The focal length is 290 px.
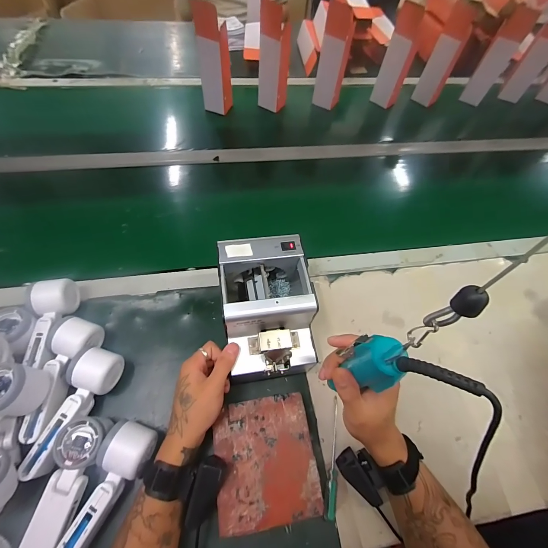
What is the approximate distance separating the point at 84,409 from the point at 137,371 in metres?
0.08

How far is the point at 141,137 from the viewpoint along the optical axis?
2.981 feet

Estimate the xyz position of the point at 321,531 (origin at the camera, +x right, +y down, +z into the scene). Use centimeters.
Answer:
(6.2, 33.6, 37.8)

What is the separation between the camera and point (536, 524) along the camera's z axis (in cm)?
55.2

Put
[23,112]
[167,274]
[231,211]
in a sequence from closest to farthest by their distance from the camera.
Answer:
[167,274] → [231,211] → [23,112]

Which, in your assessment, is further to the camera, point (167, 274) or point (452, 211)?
point (452, 211)

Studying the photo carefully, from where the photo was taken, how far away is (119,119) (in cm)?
87.5

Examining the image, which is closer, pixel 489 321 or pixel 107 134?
pixel 489 321

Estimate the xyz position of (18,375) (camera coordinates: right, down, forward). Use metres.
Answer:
(-0.317, 0.126, 0.360)

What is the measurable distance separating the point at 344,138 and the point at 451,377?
117.2cm

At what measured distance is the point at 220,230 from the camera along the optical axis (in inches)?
25.55

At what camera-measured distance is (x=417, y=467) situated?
34.6cm

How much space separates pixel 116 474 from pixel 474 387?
16.13 inches

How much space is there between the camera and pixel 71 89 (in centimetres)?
80.9

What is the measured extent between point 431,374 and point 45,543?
0.46 m

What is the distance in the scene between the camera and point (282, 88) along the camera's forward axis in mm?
801

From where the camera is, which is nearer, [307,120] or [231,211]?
[231,211]

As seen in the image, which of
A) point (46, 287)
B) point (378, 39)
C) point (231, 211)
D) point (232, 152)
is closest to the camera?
point (46, 287)

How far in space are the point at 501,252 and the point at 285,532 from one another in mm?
674

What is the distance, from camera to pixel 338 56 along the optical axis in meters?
0.75

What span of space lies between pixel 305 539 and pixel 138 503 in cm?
21.4

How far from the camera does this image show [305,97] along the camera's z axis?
0.88 metres

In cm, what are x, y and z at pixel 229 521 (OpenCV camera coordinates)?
(-5.3, 29.5, 34.5)
